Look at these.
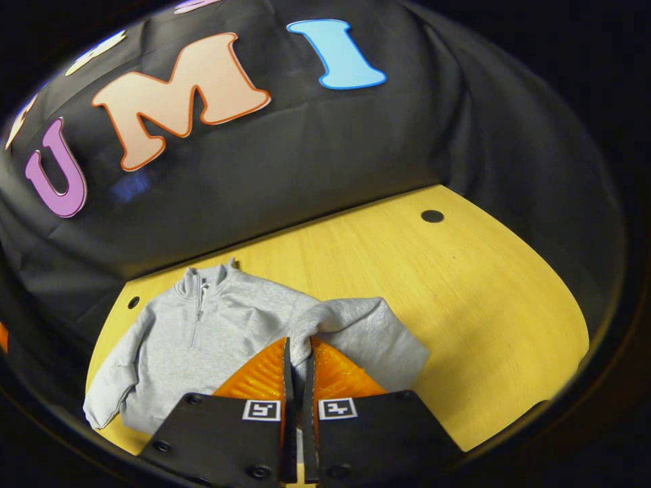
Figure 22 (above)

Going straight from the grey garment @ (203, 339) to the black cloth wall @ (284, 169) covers 44.4 centimetres.
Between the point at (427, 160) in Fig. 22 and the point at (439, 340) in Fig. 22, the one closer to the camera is the point at (439, 340) in Fig. 22.
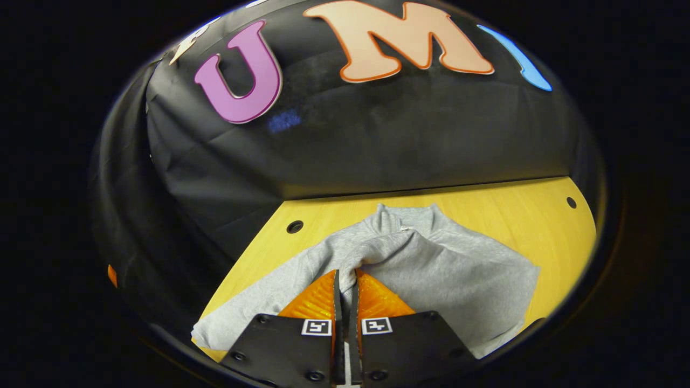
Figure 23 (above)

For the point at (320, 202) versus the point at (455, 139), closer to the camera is the point at (455, 139).
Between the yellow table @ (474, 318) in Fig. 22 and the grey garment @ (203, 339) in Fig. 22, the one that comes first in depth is the yellow table.
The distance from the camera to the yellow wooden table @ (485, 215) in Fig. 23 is 31.5 centimetres.
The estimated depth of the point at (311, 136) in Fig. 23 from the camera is 39.2 centimetres.
